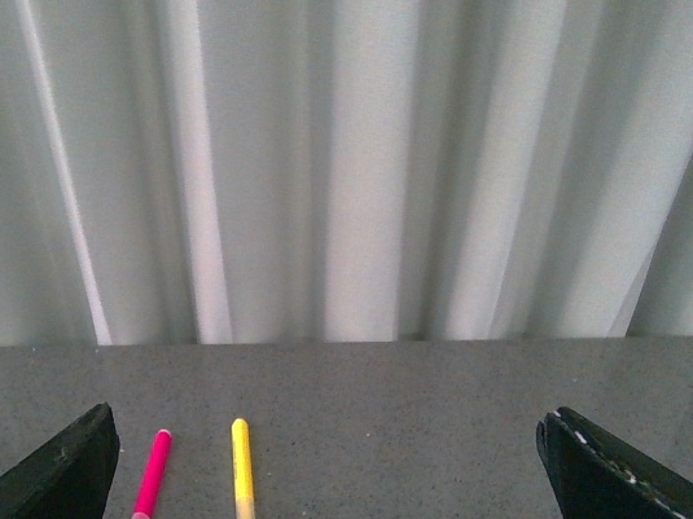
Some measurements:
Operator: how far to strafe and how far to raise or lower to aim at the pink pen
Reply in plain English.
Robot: It needs 12.0 centimeters to the left and 28.5 centimeters down.
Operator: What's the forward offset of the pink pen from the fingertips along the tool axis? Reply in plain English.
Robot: It's 21.9 centimeters.
